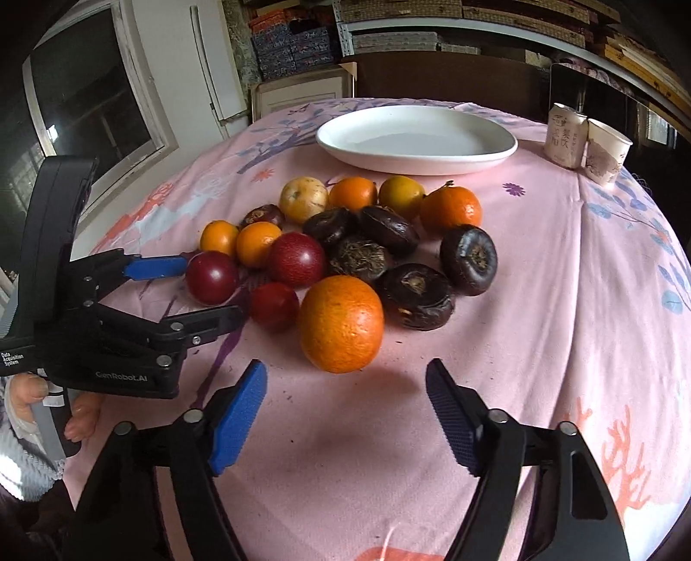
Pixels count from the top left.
[request] Check which of the white plate at x=397, y=139 and the pink cloth at x=574, y=322 is farther from the camera. Reply in plain English.
[reply] As for the white plate at x=397, y=139 and the pink cloth at x=574, y=322, the farther away is the white plate.
[request] depth of the big orange at x=341, y=314
In cm, please. Reply in plain English.
[reply] In camera coordinates, the big orange at x=341, y=314 has a depth of 11 centimeters.
[request] Check whether the big orange at x=341, y=314 measures more than 2 centimeters from side to side. True or false?
[reply] True.
